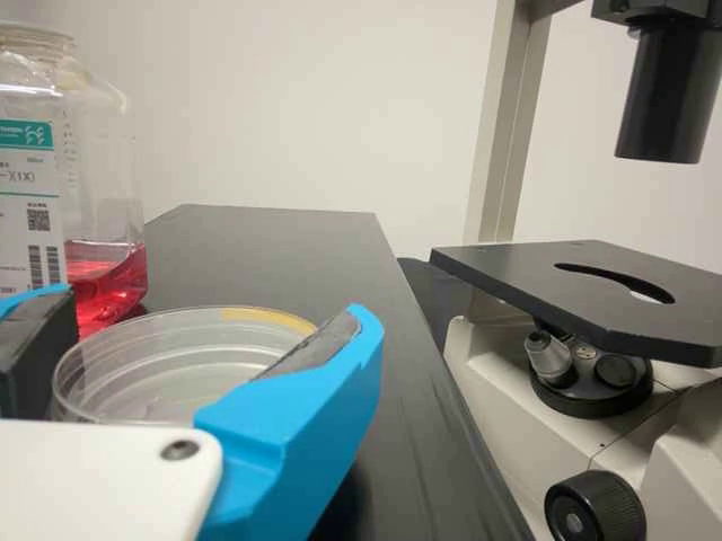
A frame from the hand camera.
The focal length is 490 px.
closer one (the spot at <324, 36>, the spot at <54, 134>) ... The spot at <54, 134>
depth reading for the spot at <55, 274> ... 22.0 centimetres
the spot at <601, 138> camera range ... 101.0 centimetres
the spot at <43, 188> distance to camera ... 21.0 centimetres
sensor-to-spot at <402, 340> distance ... 26.1 centimetres
